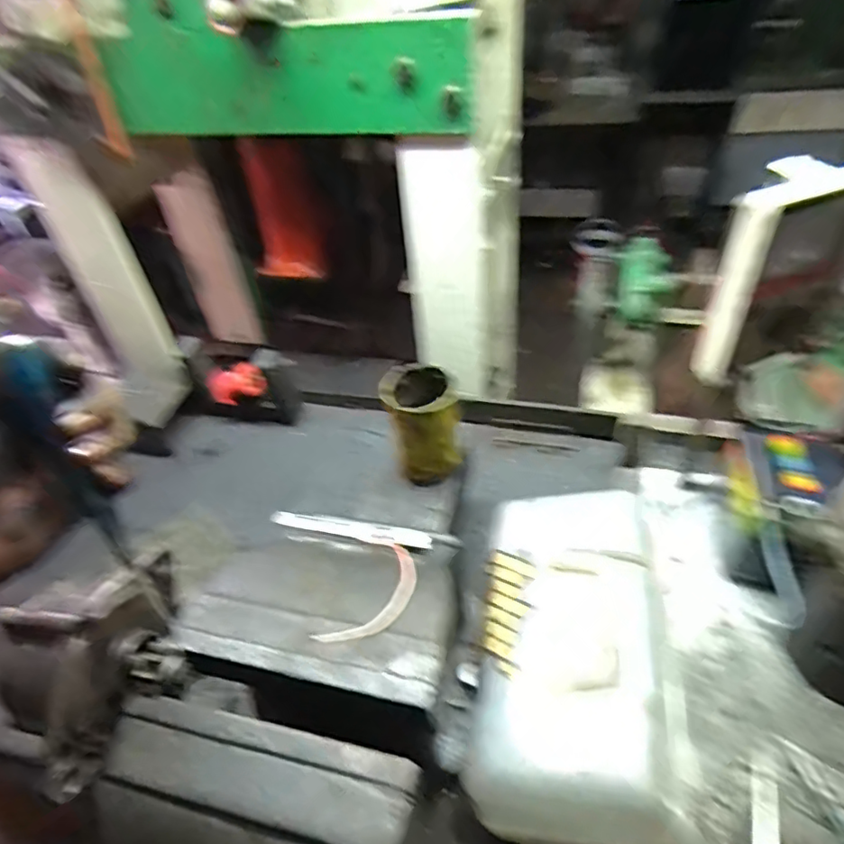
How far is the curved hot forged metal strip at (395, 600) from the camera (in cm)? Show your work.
Endpoints: (406, 549), (324, 644)
Physical span: about 9.6 cm
Span in the image = sqrt((406 - 324)^2 + (644 - 549)^2) = 125 px
Focal length: about 580 px
Depth = focal length * physical span / span in the image = 580 * 9.6 / 125 = 44.5 cm
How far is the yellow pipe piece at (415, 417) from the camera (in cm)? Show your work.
Endpoints: (409, 363), (442, 480)
Physical span: about 13.2 cm
Span in the image = sqrt((442 - 409)^2 + (480 - 363)^2) = 122 px
Depth = focal length * physical span / span in the image = 580 * 13.2 / 122 = 62.8 cm
